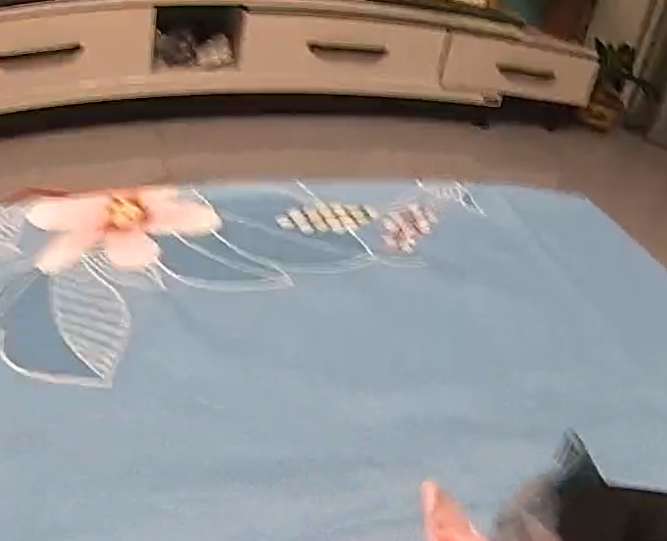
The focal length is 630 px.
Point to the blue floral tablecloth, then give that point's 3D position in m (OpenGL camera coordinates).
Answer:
(133, 425), at (-0.075, -0.054, -0.220)

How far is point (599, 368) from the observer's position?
0.287m

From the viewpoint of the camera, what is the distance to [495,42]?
71.87 inches

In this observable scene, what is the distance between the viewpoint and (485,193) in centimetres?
43.2

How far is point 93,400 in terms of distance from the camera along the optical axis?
8.95 inches

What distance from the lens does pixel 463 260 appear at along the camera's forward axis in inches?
13.93

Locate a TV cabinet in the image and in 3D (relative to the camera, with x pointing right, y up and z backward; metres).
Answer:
[256, 50], at (-0.215, 0.600, -1.618)

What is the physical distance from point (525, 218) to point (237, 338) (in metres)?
0.235

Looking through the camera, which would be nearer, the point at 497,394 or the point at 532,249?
the point at 497,394

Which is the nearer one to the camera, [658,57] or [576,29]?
[576,29]

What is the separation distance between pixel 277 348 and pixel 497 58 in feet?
5.965

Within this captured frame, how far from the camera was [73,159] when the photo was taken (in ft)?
4.685

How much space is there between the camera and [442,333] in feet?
0.954

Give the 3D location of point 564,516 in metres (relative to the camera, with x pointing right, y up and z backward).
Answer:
(0.057, -0.060, -0.139)

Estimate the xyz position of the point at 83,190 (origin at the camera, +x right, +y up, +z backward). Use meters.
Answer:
(-0.543, 0.197, -1.294)

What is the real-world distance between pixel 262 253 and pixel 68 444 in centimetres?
15.2

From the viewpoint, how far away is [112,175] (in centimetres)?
136.2

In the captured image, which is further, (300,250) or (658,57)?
(658,57)

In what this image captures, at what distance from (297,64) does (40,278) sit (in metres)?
1.501
